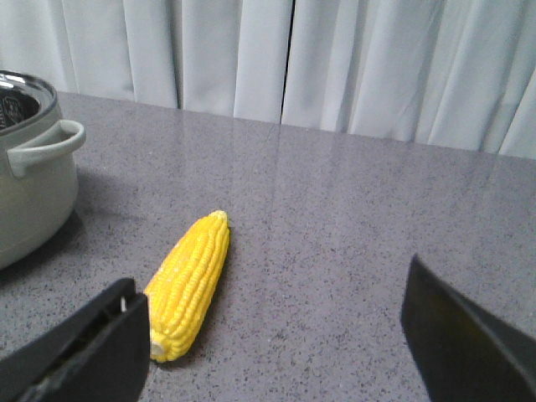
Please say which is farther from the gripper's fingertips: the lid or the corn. lid
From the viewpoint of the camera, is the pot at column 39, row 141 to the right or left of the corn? left
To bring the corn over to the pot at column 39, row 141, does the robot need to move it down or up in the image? up
